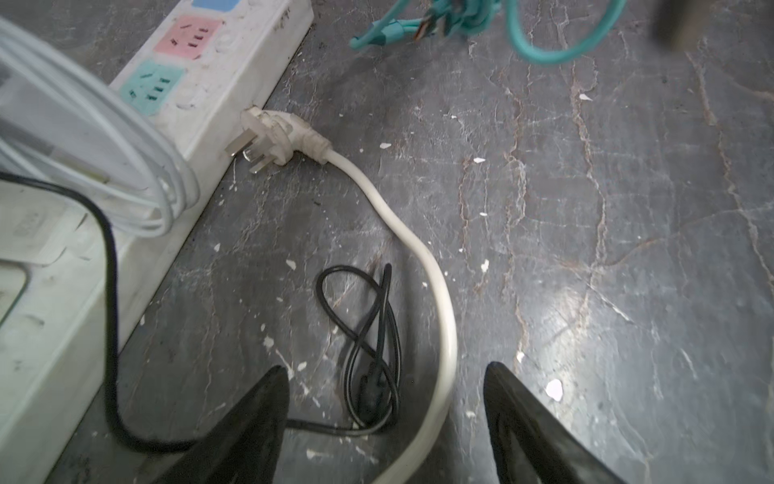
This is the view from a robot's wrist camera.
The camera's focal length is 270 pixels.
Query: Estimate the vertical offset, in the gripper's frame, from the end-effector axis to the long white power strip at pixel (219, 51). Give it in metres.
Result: The gripper should go 0.105 metres up.
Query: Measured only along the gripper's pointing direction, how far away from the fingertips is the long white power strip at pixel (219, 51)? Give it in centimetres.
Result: 13.5 centimetres forward.
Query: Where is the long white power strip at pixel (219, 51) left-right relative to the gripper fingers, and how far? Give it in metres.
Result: My estimate is 0.104 metres left.
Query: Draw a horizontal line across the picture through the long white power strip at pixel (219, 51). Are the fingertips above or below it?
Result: In the picture, the fingertips are below the long white power strip at pixel (219, 51).
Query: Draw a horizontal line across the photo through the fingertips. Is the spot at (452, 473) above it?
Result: No.
